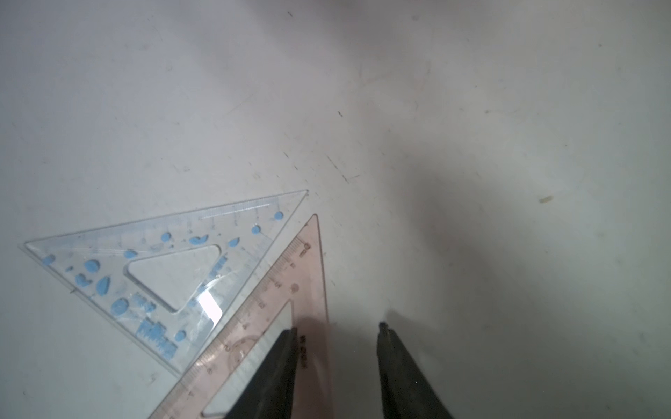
| side offset the pinkish set square at (312, 276) | left by 1 centimeter |
